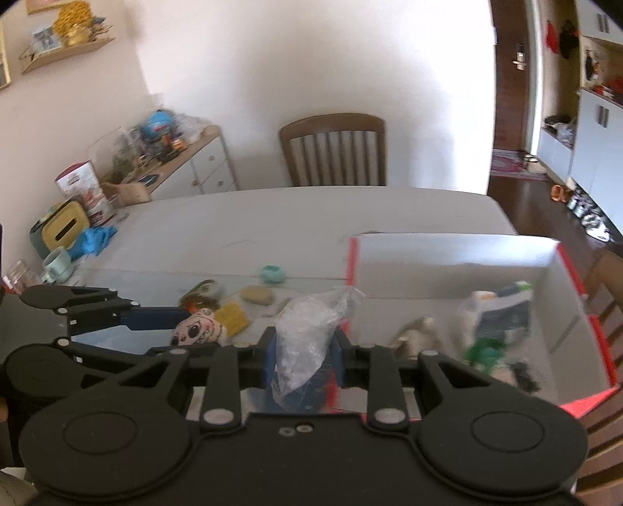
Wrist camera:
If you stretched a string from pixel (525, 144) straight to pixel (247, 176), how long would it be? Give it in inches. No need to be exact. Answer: 110 inches.
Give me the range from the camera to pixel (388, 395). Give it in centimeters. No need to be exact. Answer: 7 centimeters.
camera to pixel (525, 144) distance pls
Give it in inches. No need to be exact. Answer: 85 inches.
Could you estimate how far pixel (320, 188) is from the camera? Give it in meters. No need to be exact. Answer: 0.66 meters.
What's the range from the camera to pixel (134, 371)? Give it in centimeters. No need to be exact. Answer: 7 centimeters.
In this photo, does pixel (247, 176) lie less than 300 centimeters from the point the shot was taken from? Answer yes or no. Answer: Yes.
